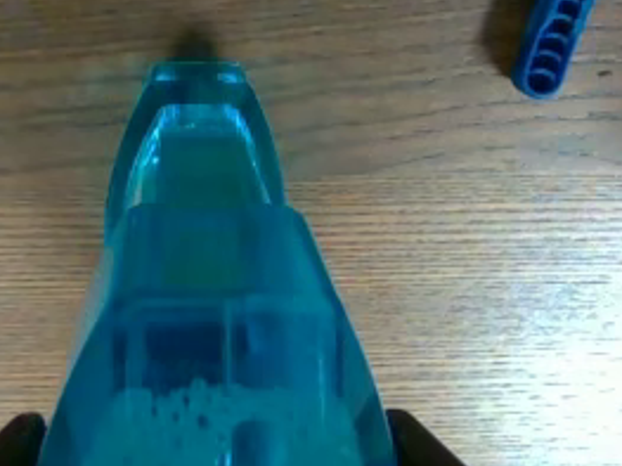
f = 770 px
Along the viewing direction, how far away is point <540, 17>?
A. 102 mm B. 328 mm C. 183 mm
C.
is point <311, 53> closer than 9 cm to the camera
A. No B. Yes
A.
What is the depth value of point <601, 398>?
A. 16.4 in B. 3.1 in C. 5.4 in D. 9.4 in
D.
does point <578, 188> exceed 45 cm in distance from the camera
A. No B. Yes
A.
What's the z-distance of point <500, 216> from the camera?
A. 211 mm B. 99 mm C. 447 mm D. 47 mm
A.
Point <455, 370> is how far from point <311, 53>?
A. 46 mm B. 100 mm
B.
